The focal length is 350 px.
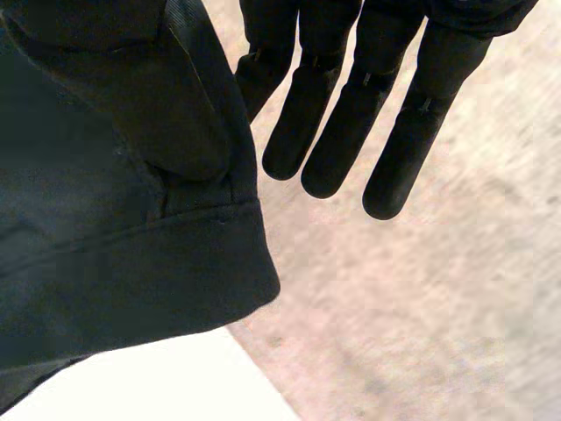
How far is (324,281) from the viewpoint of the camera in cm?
66.8

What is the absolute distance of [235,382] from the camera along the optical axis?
2.002 ft

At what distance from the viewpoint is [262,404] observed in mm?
615

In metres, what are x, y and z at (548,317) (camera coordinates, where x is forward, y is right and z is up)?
(0.541, 0.428, -0.174)

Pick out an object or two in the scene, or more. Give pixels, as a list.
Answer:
- garment (106,220)

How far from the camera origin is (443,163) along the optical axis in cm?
62.0

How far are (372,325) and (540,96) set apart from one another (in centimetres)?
48.9

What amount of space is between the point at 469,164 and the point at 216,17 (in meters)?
0.65

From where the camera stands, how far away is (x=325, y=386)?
25.35 inches

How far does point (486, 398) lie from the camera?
55.5 cm

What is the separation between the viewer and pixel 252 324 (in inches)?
27.93

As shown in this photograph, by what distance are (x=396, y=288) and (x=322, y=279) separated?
5.41 inches

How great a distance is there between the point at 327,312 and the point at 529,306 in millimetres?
332

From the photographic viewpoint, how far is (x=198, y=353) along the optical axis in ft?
1.98

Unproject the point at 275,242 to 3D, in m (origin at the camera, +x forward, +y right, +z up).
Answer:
(0.713, -0.004, -0.072)
